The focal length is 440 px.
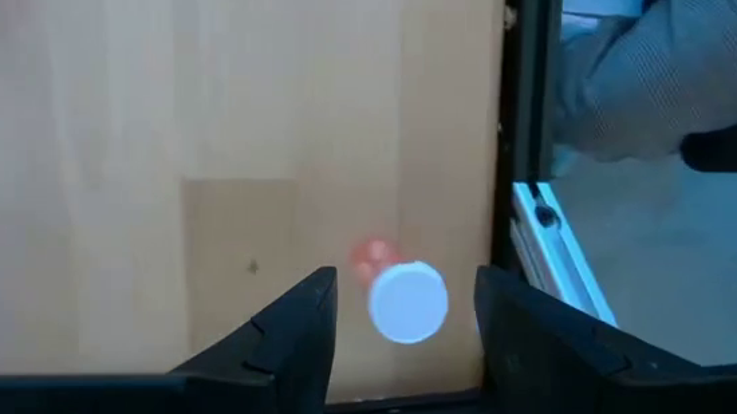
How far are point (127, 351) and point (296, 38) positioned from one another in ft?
0.49

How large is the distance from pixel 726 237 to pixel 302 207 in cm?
88.8

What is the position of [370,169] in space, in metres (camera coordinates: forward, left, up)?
(0.199, -0.001, 0.017)

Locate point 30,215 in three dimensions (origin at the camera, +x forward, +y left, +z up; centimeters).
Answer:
(16.4, 13.1, -0.3)

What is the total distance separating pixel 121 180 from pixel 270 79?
0.239 ft

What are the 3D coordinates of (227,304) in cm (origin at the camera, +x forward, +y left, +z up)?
(18.7, 6.2, -4.3)

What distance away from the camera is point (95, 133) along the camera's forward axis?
168 millimetres

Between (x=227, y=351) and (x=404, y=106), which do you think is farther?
(x=404, y=106)

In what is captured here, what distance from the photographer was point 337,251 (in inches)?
7.80

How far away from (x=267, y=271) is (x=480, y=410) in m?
0.12

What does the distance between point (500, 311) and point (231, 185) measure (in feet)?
0.44

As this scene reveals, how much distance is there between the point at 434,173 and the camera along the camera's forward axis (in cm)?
20.7

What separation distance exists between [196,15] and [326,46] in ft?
0.18

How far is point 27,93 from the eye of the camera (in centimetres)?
16.1

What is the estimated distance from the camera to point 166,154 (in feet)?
0.58

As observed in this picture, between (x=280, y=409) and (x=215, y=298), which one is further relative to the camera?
(x=215, y=298)

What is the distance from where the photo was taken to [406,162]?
0.20m

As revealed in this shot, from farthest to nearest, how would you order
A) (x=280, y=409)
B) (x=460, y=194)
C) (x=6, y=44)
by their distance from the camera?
(x=460, y=194) > (x=6, y=44) > (x=280, y=409)

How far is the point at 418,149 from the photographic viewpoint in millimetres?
204

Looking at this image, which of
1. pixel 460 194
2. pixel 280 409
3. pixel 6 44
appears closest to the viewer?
pixel 280 409

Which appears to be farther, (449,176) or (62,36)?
(449,176)

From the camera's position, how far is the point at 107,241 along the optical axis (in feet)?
0.57

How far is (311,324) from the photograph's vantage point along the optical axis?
2.99 inches
